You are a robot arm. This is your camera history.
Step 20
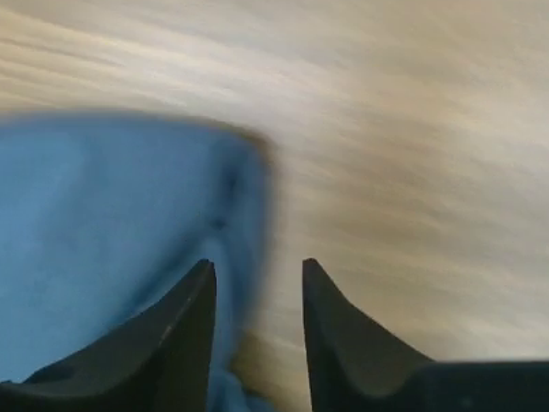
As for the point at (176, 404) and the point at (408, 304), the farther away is the point at (408, 304).
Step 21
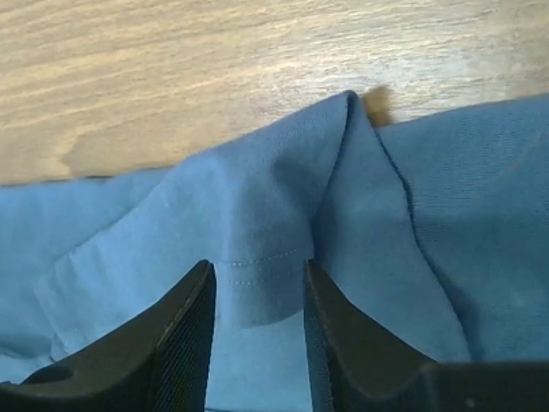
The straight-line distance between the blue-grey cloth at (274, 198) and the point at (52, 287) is 6.9 inches.
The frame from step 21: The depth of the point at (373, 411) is 1.7 inches.
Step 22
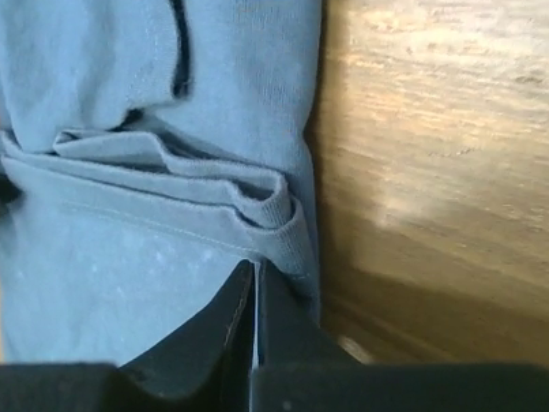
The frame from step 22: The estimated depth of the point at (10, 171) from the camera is 10.5 inches.
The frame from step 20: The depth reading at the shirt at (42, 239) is 8.9 inches.
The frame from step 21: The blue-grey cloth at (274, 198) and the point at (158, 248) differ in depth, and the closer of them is the blue-grey cloth at (274, 198).
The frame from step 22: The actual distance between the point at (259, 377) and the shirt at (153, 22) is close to 5.8 inches.
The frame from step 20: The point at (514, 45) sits 7.4 inches from the camera.
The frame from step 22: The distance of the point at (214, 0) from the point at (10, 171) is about 7.1 inches.
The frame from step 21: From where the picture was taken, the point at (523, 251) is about 5.8 inches away.
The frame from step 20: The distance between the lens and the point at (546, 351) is 8.0 inches.
